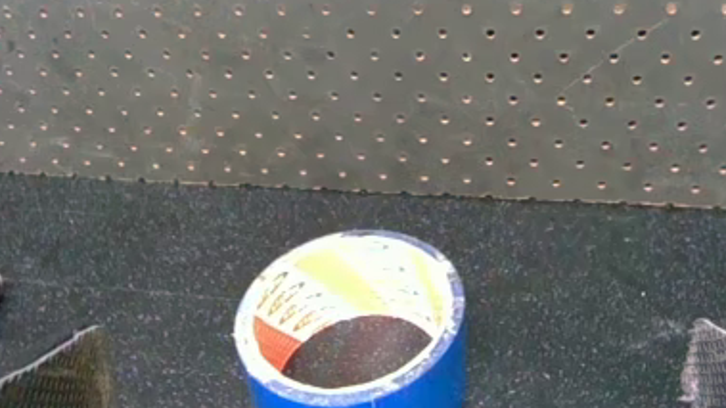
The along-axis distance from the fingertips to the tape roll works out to 15 cm.
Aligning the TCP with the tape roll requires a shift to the left.
